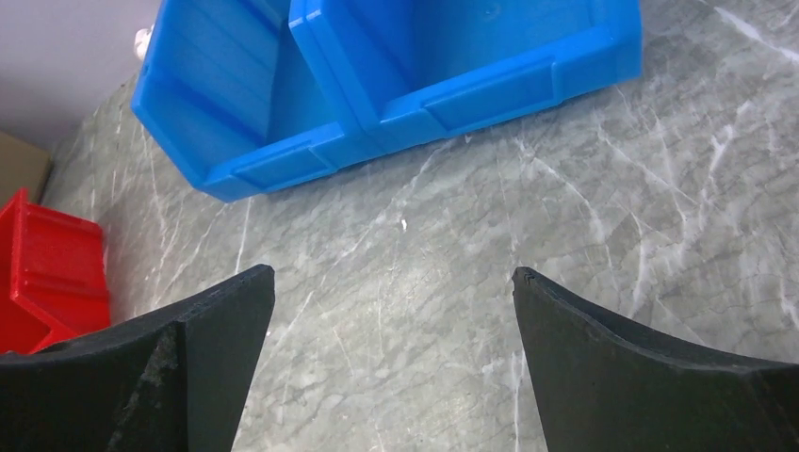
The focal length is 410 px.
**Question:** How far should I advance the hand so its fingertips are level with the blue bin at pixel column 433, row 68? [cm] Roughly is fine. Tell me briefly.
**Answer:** 21 cm forward.

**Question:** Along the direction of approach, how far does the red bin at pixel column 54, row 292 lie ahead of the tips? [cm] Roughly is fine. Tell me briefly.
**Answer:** Looks like 10 cm.

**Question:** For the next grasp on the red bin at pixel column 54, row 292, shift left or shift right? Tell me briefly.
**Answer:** Should be left.

